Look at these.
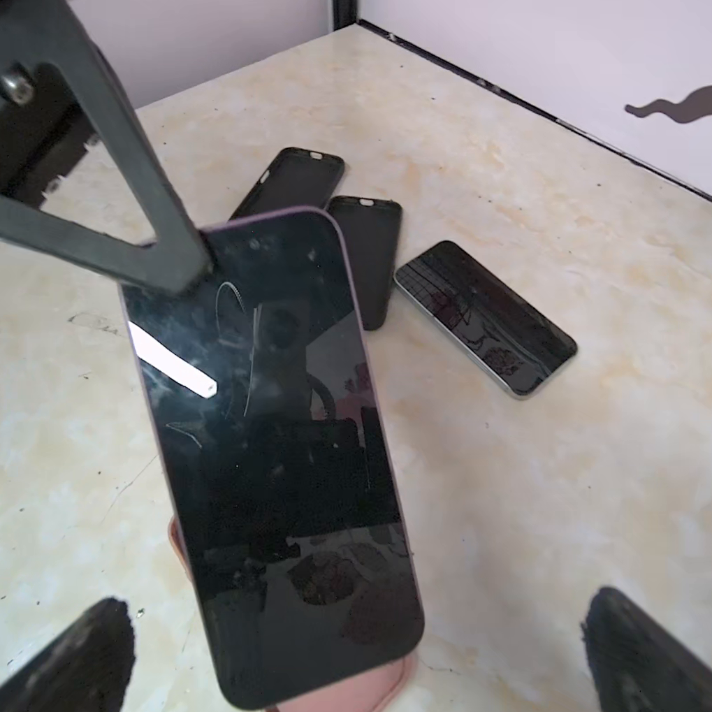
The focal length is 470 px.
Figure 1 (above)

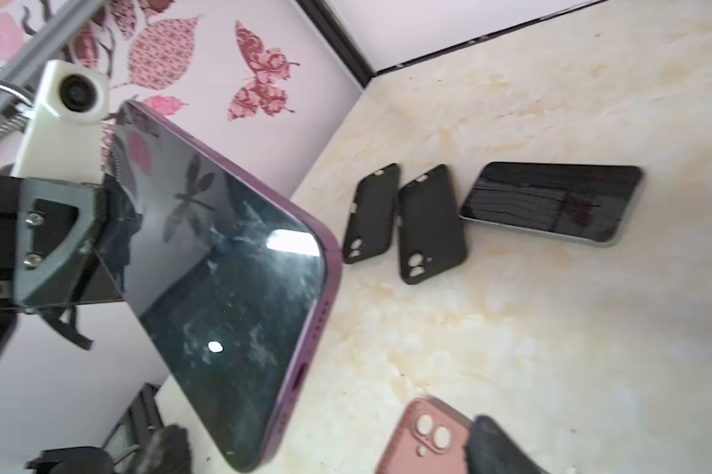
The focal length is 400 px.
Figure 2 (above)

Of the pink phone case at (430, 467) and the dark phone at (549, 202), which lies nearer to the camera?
The pink phone case.
